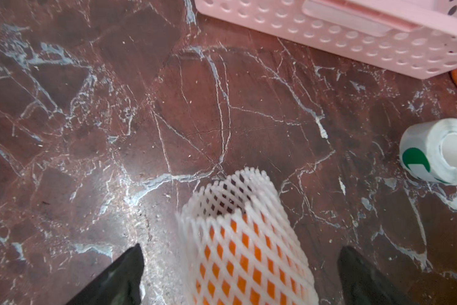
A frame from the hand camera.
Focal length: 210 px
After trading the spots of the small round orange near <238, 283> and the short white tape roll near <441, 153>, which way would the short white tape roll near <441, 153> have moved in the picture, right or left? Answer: left
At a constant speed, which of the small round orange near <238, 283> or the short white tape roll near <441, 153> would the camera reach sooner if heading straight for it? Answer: the small round orange
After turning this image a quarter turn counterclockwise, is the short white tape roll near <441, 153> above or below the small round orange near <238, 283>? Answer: above
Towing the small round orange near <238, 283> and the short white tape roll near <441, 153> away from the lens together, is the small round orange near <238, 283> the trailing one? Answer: yes
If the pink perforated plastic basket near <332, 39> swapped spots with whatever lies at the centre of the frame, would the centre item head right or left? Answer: right
